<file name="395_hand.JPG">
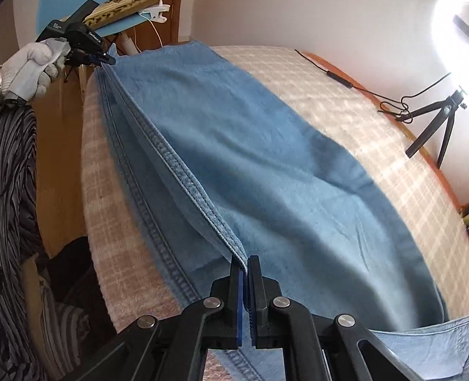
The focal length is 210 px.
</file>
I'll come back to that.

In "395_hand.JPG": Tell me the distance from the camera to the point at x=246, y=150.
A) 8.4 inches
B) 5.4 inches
A) 8.4 inches

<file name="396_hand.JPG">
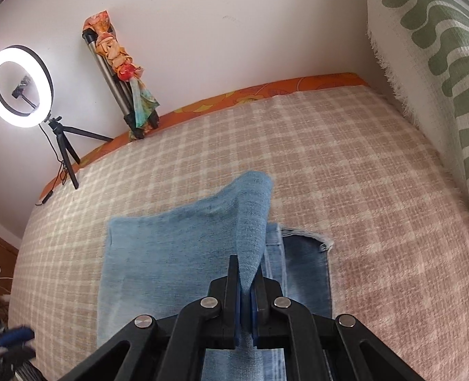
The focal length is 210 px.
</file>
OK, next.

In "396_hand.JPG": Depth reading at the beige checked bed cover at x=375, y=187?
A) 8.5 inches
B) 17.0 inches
A) 8.5 inches

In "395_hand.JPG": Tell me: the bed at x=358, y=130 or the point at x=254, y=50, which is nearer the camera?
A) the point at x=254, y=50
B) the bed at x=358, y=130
B) the bed at x=358, y=130

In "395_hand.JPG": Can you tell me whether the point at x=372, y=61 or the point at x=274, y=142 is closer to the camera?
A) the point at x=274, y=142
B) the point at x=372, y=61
A) the point at x=274, y=142

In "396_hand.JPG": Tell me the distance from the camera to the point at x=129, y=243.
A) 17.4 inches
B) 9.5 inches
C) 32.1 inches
B) 9.5 inches

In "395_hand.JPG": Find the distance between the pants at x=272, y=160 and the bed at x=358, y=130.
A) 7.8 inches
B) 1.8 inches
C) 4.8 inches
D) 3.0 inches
A) 7.8 inches

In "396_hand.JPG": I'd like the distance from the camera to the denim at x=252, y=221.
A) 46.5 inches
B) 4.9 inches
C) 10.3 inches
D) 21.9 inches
B) 4.9 inches

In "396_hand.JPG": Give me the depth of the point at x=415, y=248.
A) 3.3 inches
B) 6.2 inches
B) 6.2 inches

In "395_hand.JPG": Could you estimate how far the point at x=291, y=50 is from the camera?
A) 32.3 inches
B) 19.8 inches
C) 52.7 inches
B) 19.8 inches

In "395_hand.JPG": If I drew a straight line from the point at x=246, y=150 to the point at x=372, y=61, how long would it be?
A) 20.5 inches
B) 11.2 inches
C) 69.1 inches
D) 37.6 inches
A) 20.5 inches

